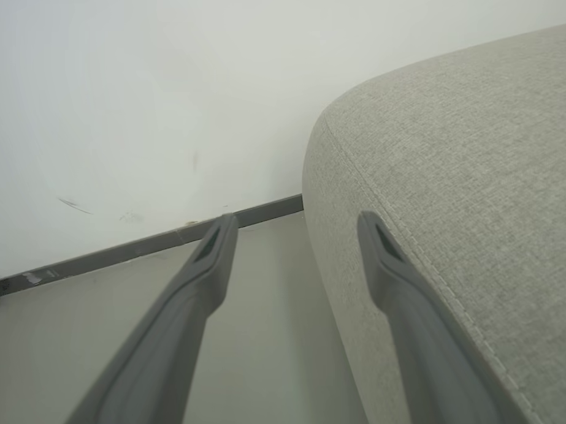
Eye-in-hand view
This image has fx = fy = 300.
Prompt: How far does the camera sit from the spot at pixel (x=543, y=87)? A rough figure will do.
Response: about 19cm

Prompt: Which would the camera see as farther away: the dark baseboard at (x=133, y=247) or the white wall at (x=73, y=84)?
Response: the dark baseboard

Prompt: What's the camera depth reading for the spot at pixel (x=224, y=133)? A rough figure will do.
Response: about 57cm

